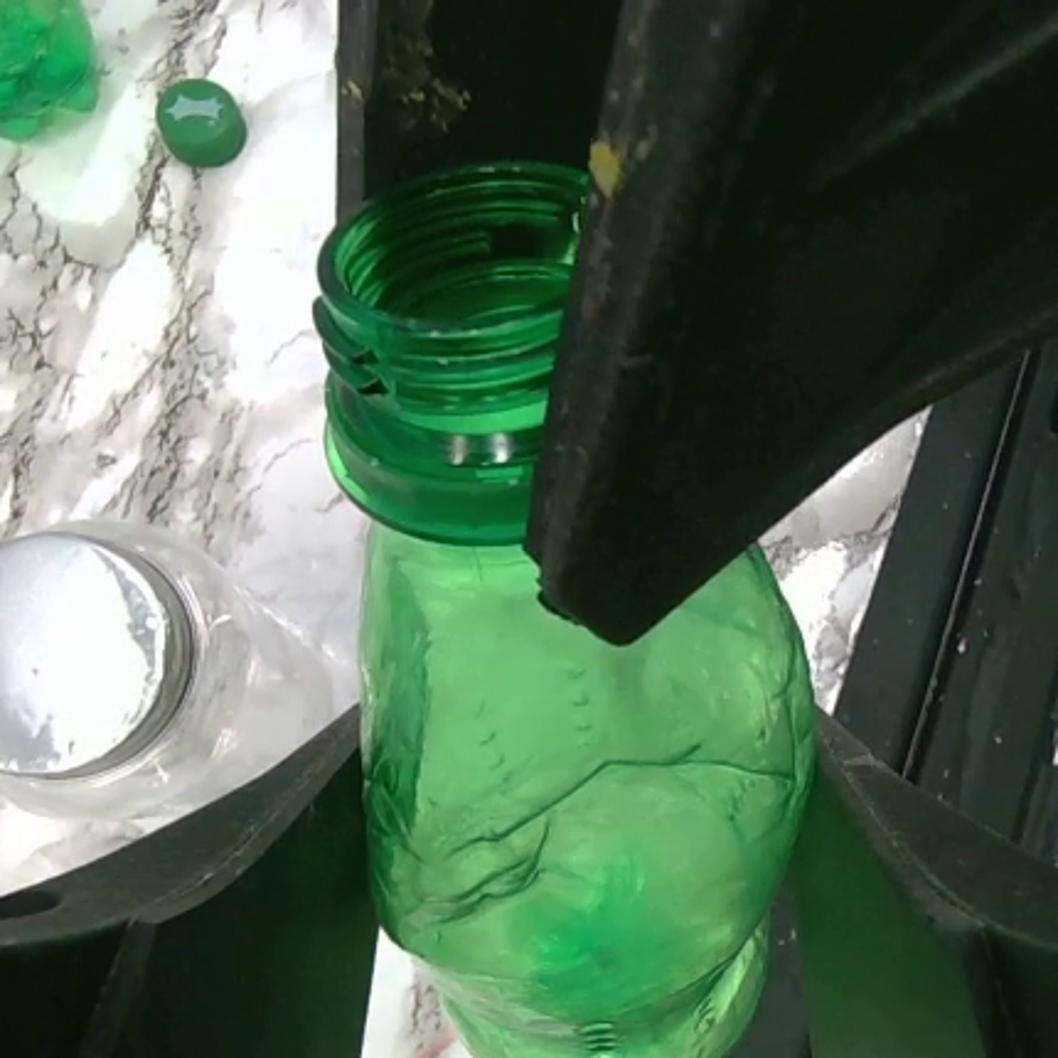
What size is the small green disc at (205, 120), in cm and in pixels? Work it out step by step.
Actual span: about 2.8 cm
Edge pixels: (166, 140), (234, 106)
Span in the image = sqrt((234 - 166)^2 + (140 - 106)^2) = 76 px
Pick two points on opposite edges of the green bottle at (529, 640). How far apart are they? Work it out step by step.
Actual span: about 4.8 cm
Edge pixels: (362, 659), (788, 613)
Span in the image = sqrt((788 - 362)^2 + (659 - 613)^2) = 428 px
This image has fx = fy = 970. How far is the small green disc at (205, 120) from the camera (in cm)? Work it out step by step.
Depth = focal length * actual span / span in the image = 970 * 2.8 / 76 = 35.7 cm
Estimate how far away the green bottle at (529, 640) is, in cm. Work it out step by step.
Depth = focal length * actual span / span in the image = 970 * 4.8 / 428 = 10.9 cm
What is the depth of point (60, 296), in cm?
34.4
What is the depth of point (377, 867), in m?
0.11
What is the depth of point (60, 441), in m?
0.34
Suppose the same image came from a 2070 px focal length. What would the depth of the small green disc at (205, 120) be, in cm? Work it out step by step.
Depth = focal length * actual span / span in the image = 2070 * 2.8 / 76 = 76.3 cm
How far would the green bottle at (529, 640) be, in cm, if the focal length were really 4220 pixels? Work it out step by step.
Depth = focal length * actual span / span in the image = 4220 * 4.8 / 428 = 47.3 cm
